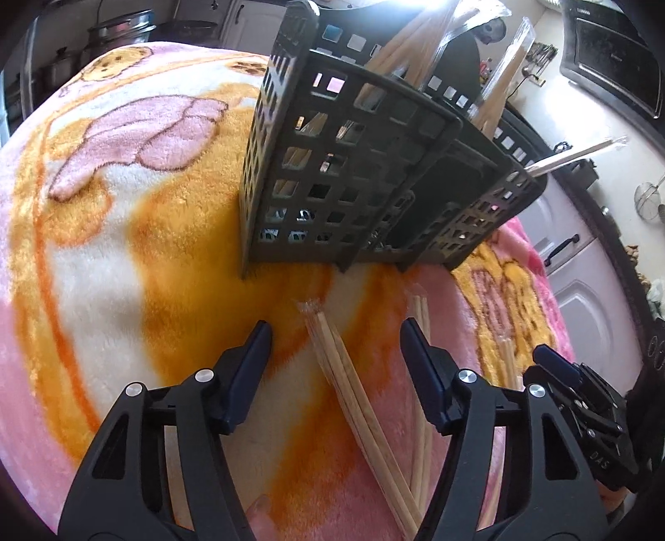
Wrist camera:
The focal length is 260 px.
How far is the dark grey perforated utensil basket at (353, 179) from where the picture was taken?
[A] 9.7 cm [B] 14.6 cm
[A]
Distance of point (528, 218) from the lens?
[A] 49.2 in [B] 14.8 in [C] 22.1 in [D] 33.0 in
[C]
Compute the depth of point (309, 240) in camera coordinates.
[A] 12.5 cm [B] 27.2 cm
[A]
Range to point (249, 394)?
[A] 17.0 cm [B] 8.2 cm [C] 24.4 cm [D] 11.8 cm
[B]
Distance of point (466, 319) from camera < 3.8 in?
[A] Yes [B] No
[B]
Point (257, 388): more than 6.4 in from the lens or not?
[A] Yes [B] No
[B]
